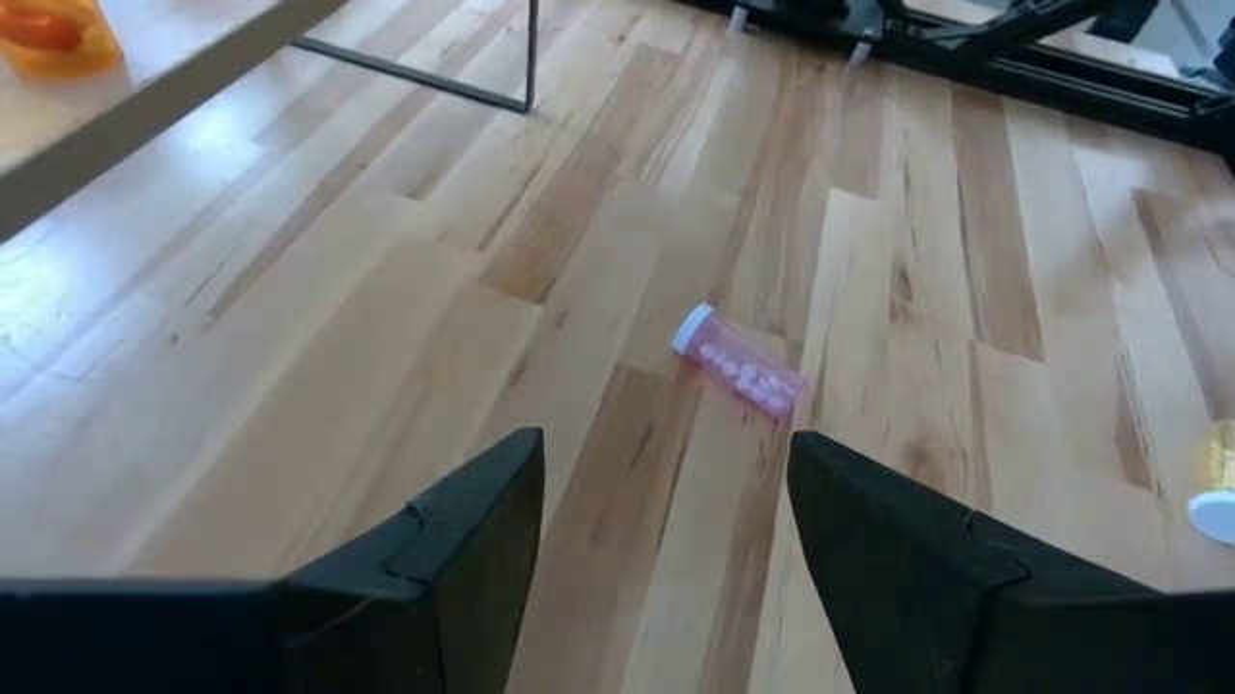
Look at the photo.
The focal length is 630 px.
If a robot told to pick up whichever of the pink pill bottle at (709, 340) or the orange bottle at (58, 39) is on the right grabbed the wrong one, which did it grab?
The orange bottle.

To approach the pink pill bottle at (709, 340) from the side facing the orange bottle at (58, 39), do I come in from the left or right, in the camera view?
Left.

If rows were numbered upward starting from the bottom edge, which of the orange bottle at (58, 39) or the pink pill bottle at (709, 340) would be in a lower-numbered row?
The pink pill bottle.

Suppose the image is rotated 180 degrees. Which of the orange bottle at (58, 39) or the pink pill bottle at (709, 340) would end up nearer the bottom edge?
The orange bottle.

